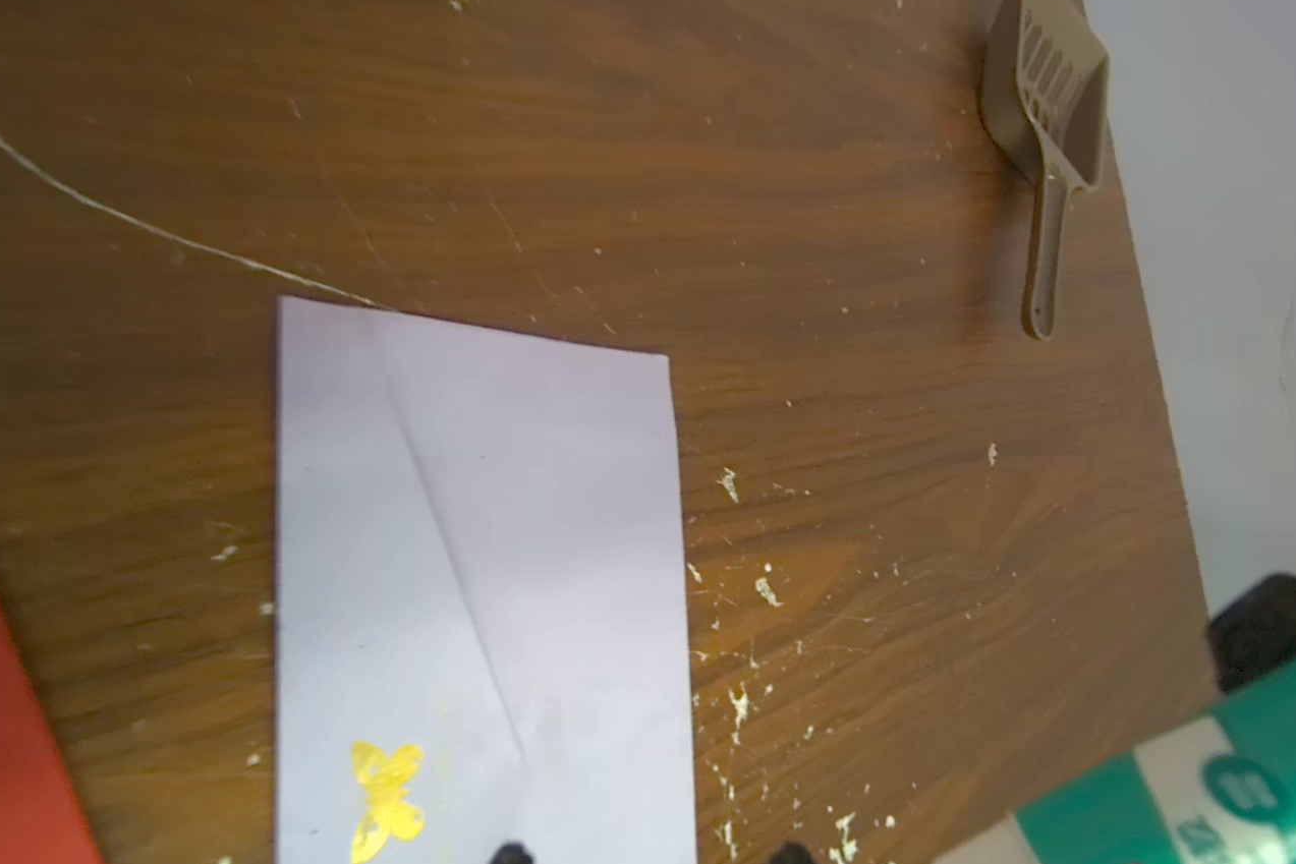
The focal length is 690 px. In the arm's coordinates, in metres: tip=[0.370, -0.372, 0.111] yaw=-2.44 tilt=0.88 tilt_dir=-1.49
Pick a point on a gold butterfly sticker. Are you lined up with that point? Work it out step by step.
Gold butterfly sticker: at (385, 801)
Going straight down, the gripper lands at: (438, 756)
Gap right in the image: about -0.011 m
Gap up in the image: about -0.007 m
Image right, in the arm's axes = (cos(yaw), sin(yaw)) = (cos(-2.44), sin(-2.44)) = (-0.764, -0.645)
Image up, in the arm's axes = (-sin(yaw), cos(yaw)) = (0.645, -0.764)
Move = gap right * image right + gap up * image up = -0.011 * (-0.764, -0.645) + (-0.007) * (0.645, -0.764) = (0.004, 0.012) m
New position = tip + move = (0.370, -0.372) + (0.004, 0.012) = (0.374, -0.360) m
Distance to move = sqrt(0.004^2 + 0.012^2) = 0.013 m
Lined up (within 0.02 m)? 0.013 < 0.02, so yes
